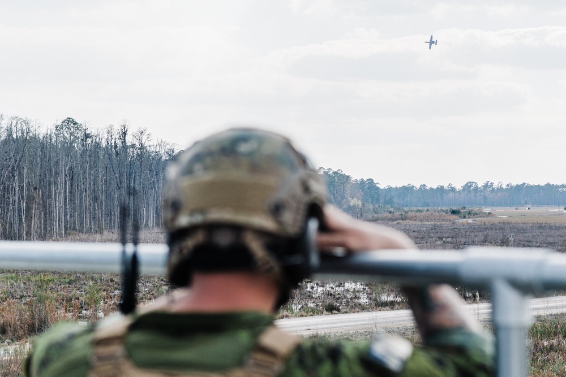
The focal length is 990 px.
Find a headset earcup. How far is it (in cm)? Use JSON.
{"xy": [302, 255], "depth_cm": 142.8}
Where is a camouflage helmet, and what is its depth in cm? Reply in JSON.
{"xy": [240, 194], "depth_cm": 139.8}
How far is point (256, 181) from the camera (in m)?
1.404
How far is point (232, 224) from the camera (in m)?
1.396
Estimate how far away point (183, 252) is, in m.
1.430
